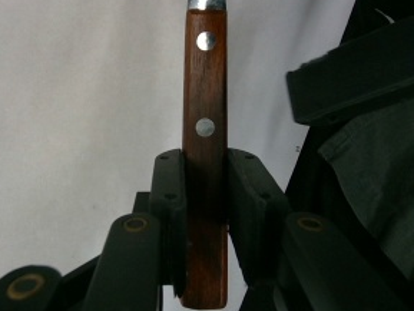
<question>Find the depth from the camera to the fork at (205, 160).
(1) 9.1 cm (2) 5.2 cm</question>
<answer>(1) 9.1 cm</answer>
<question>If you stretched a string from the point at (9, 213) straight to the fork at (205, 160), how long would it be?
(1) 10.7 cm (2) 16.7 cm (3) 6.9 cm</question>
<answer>(1) 10.7 cm</answer>
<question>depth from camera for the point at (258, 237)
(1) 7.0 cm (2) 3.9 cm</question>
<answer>(1) 7.0 cm</answer>
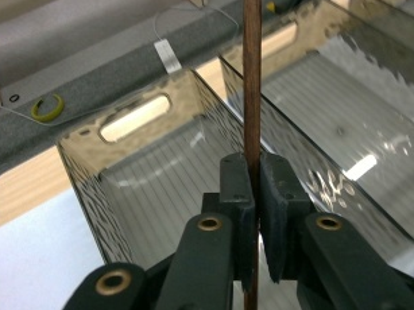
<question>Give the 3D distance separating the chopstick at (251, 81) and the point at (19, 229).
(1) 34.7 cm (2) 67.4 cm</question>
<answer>(1) 34.7 cm</answer>
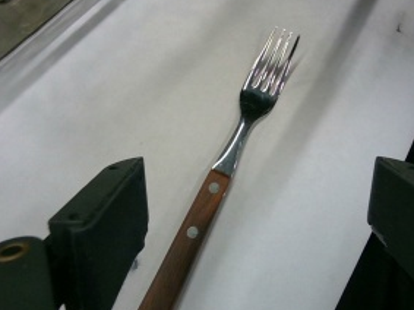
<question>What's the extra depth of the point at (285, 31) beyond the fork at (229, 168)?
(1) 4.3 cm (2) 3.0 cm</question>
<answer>(1) 4.3 cm</answer>
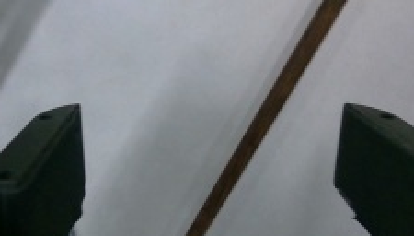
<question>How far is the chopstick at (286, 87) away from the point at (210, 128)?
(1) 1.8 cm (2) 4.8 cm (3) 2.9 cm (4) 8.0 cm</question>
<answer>(3) 2.9 cm</answer>
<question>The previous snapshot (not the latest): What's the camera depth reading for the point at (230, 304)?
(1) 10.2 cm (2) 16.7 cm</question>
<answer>(2) 16.7 cm</answer>
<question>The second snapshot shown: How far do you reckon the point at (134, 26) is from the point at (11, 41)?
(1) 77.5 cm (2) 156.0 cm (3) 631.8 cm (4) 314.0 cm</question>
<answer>(1) 77.5 cm</answer>
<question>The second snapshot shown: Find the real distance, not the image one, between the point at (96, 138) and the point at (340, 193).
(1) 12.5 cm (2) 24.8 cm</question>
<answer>(2) 24.8 cm</answer>
